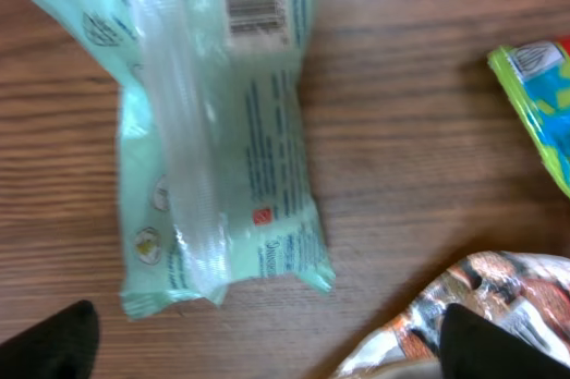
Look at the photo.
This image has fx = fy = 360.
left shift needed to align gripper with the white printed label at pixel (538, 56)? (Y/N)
N
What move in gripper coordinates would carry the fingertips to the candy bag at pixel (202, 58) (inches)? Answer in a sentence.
Measured from the fingertips in the gripper frame, the candy bag at pixel (202, 58) lies 0.6 inches left, 2.5 inches up and 0.8 inches forward.
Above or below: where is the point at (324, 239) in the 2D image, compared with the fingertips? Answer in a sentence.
In the 2D image, the point at (324, 239) is above the fingertips.
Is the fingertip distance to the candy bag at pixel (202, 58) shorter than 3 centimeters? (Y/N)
N
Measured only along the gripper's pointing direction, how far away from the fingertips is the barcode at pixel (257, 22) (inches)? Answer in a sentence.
The approach-axis offset between the TCP and the barcode at pixel (257, 22) is 0.9 inches.
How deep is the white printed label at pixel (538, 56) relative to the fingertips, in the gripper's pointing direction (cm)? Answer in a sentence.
Along the gripper's pointing direction, the white printed label at pixel (538, 56) lies ahead of the fingertips by 4.0 centimeters.
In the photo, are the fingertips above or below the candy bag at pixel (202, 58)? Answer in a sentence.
The fingertips appear below the candy bag at pixel (202, 58) in the photo.
